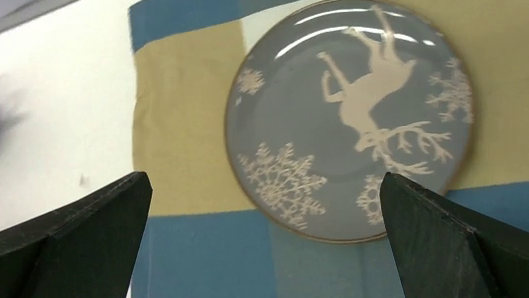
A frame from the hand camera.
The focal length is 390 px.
Prompt: Give the depth of the blue-and-tan placemat located at (188, 257) relative to the camera.
Response: approximately 15.1 inches

Prompt: How far do the fingertips need to slide left or right to match up with the blue-and-tan placemat located at (188, 257)?
Response: 2.9 inches to the left

